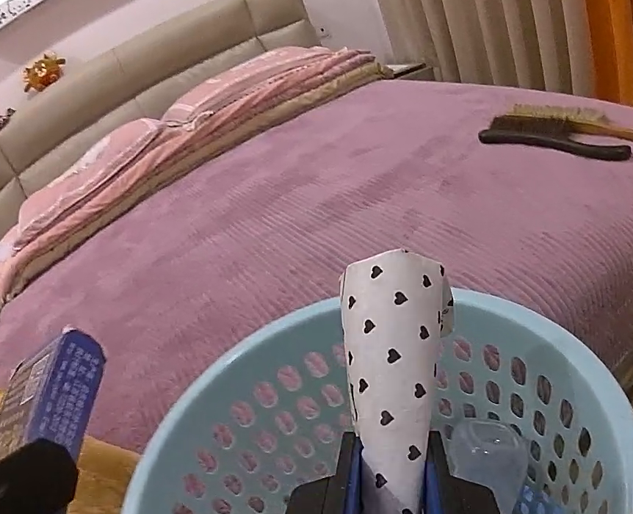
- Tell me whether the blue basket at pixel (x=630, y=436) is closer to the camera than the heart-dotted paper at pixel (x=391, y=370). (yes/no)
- No
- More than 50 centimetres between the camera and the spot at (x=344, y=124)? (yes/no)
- Yes
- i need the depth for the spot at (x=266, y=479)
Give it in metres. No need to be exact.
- 0.30 metres
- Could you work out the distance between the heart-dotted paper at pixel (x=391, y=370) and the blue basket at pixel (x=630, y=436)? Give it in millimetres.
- 122 millimetres
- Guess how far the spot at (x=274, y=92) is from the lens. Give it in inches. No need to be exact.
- 65 inches
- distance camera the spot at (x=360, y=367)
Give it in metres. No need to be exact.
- 0.12 metres
